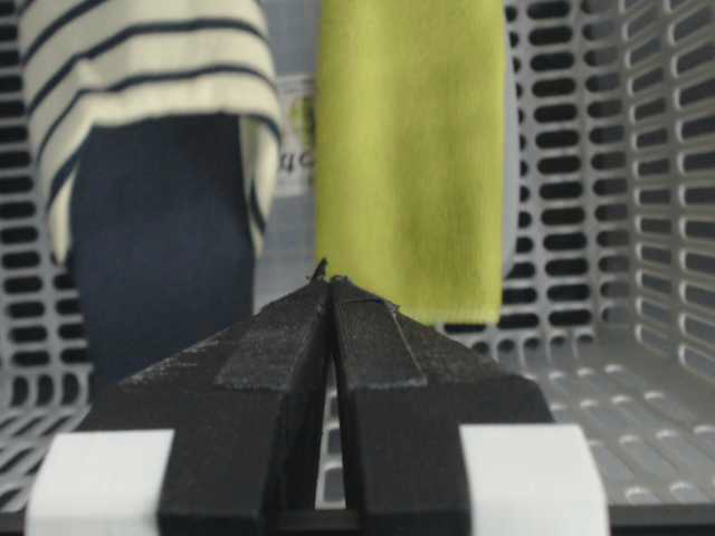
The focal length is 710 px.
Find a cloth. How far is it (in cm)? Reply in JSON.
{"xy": [408, 155], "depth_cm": 30.0}
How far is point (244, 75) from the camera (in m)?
0.271
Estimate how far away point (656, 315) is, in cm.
37.3
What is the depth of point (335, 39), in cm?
29.9
